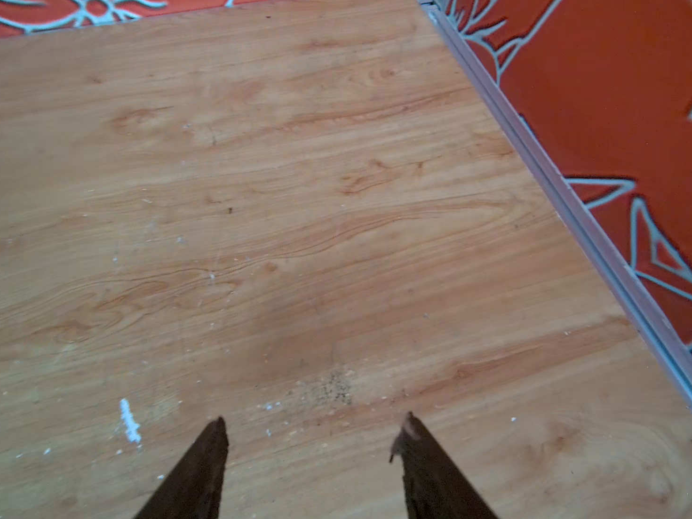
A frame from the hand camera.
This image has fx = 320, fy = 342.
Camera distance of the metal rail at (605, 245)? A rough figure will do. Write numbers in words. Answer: Fourteen inches
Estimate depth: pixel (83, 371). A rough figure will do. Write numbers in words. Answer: Eight inches
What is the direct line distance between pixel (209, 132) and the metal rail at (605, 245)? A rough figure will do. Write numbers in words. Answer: Sixteen inches
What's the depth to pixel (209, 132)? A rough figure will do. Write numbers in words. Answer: Twelve inches
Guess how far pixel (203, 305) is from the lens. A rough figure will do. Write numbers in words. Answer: Nine inches
